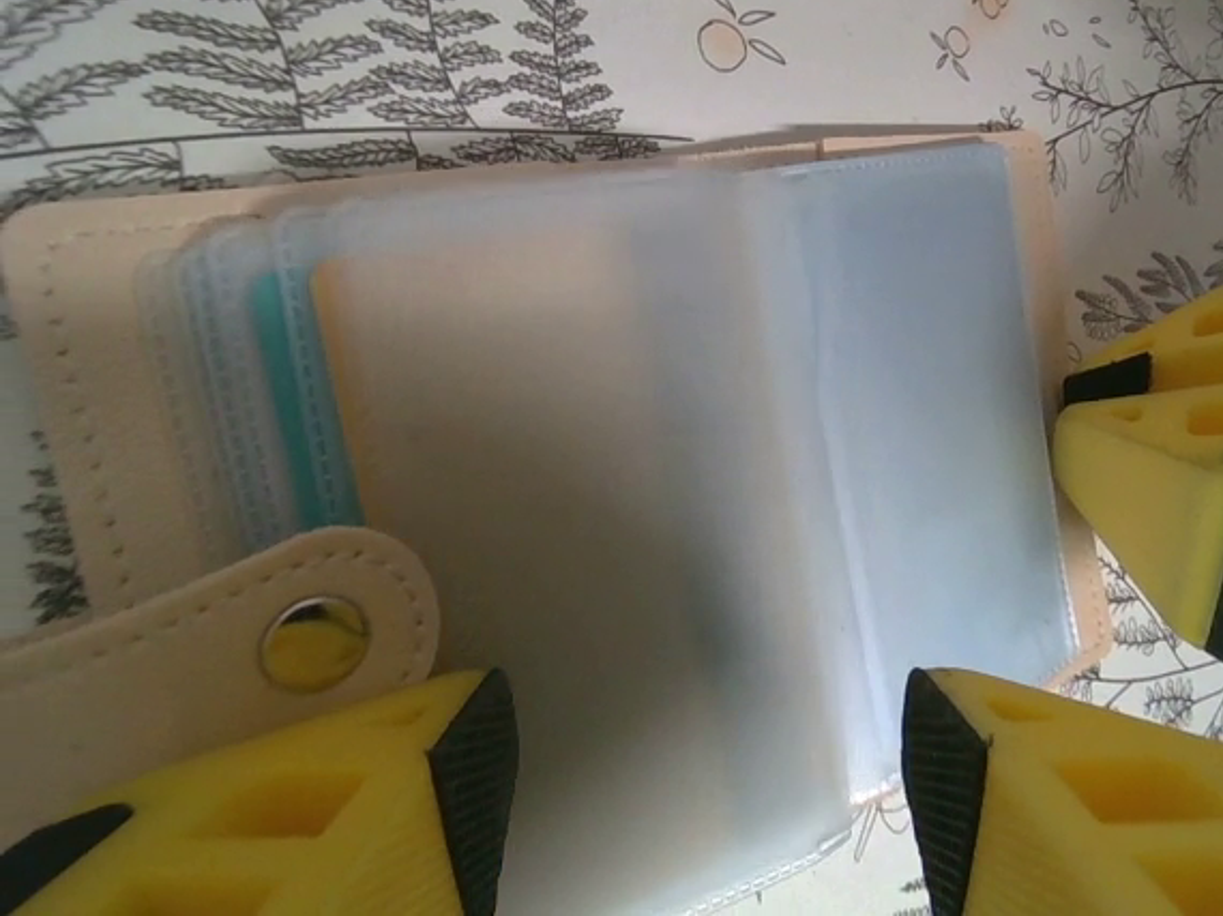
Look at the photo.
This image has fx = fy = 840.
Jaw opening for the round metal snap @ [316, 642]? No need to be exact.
Probably around 1 cm.
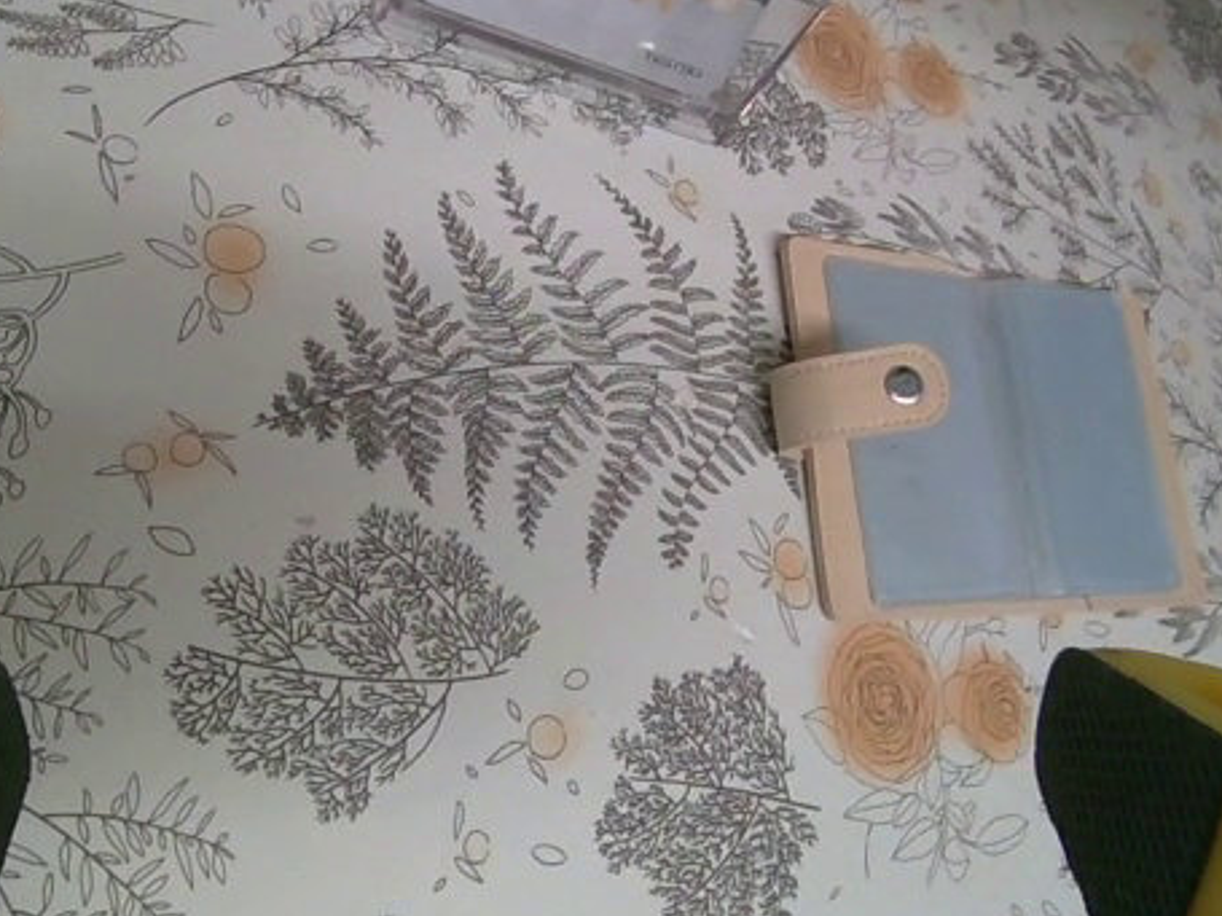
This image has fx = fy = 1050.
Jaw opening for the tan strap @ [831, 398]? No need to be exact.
Probably around 2 cm.
